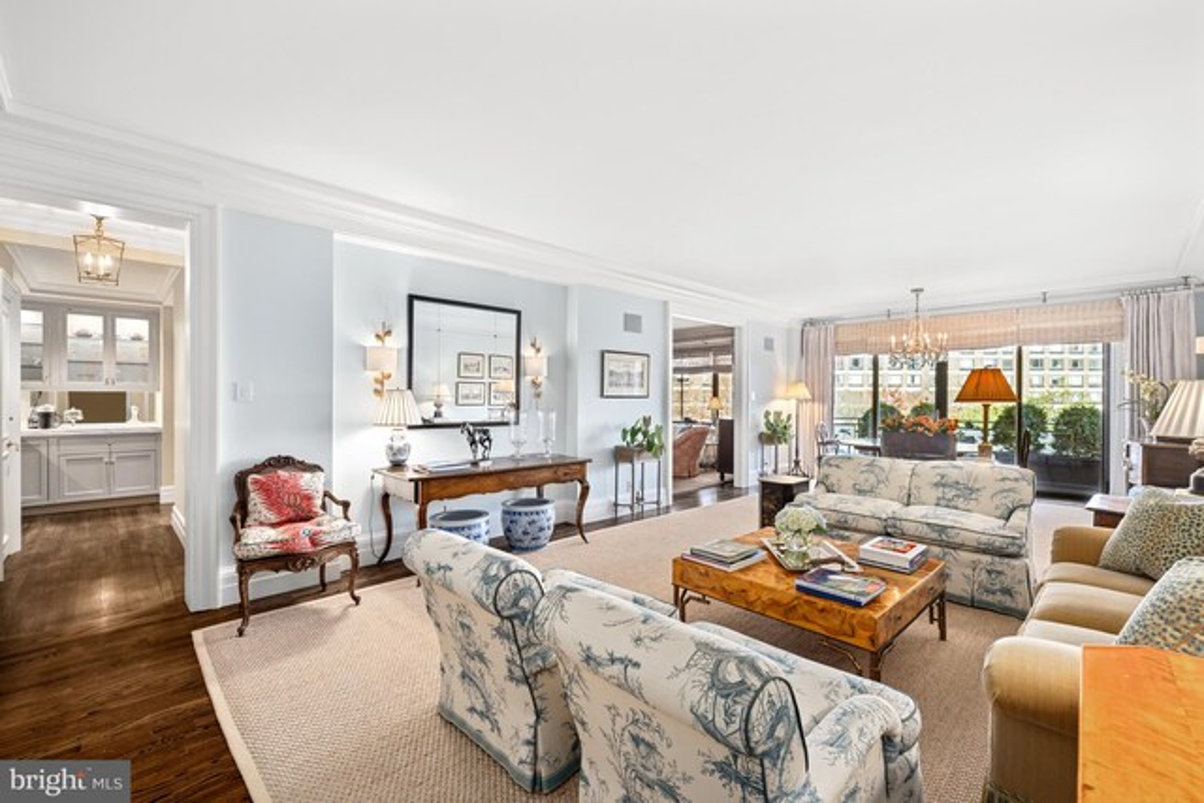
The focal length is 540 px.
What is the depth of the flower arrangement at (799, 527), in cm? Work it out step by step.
Edge pixels: (773, 526), (826, 526)
True span: about 26.7 cm
Apparent span = 826 - 773 = 53 px
Depth = focal length * true span / apparent span = 540 * 26.7 / 53 = 272.0 cm
